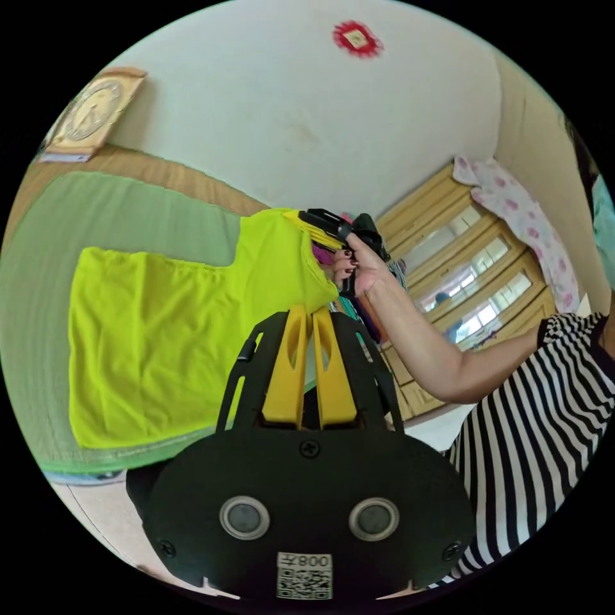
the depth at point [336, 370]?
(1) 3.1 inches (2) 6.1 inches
(1) 3.1 inches

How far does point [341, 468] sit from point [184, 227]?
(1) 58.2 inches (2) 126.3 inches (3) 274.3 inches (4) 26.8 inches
(4) 26.8 inches

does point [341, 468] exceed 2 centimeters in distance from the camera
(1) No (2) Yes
(2) Yes

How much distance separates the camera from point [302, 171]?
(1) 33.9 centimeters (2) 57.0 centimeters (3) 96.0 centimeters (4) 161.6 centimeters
(3) 96.0 centimeters

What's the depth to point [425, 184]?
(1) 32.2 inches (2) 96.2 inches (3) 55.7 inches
(3) 55.7 inches

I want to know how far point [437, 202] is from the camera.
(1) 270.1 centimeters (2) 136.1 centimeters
(2) 136.1 centimeters

